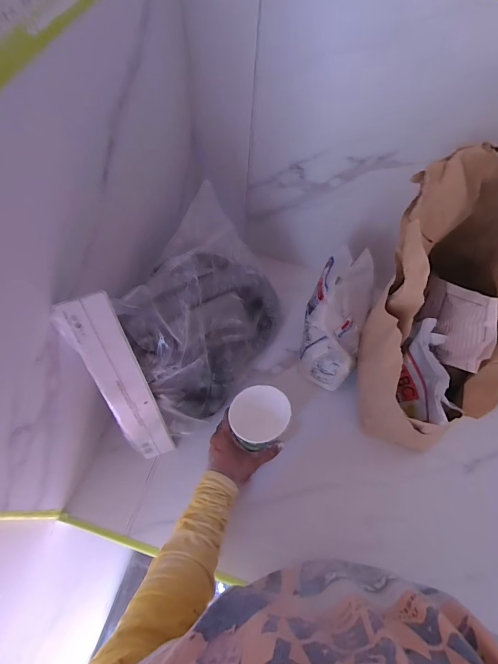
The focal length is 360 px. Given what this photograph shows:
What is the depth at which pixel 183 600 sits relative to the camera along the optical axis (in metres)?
0.401

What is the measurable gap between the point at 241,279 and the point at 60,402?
330mm

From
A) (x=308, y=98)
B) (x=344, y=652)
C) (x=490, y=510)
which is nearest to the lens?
(x=344, y=652)

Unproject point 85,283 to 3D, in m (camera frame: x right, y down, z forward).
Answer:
(-0.203, -0.060, 0.447)

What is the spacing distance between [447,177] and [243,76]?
1.046 ft

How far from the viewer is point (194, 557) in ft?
1.452

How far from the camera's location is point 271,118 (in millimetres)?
563

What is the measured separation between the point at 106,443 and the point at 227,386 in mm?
226

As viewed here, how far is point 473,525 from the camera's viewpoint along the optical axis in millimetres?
604

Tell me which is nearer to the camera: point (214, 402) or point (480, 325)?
point (480, 325)

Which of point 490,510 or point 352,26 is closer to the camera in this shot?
point 352,26

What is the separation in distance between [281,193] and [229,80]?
192 mm

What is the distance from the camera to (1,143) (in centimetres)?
31.0

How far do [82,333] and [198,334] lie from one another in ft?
0.535

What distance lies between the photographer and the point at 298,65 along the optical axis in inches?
20.20

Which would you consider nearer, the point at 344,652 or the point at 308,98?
the point at 344,652

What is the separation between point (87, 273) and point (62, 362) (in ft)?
0.372

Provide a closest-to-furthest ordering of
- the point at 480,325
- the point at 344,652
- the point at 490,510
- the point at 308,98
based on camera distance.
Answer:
the point at 344,652 → the point at 480,325 → the point at 308,98 → the point at 490,510

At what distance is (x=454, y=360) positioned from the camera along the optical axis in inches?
19.45

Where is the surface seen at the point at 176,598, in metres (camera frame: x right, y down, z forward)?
(-0.083, 0.303, 0.398)

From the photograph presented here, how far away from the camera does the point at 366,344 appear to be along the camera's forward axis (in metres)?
0.604

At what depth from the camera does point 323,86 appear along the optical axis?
0.532 meters

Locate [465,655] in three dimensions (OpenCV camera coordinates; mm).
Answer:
(121, 181, 197)
